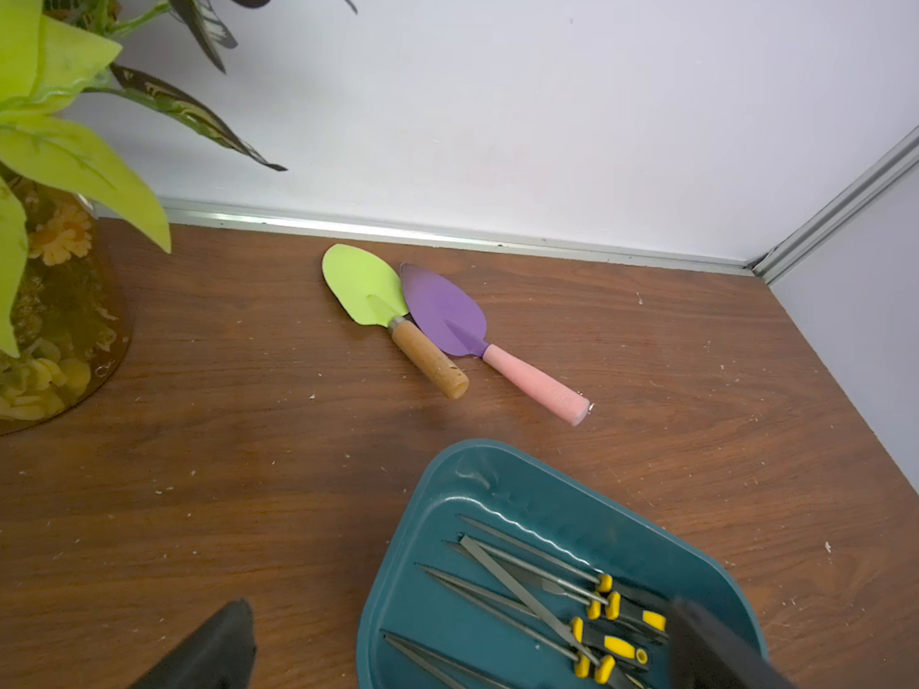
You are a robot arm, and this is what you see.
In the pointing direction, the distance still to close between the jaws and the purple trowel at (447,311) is 32.4 centimeters.
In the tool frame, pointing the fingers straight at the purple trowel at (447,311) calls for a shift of 0.6 centimeters to the left and 4.8 centimeters down.
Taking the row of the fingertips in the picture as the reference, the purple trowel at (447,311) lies above it.
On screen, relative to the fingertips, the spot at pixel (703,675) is lower.
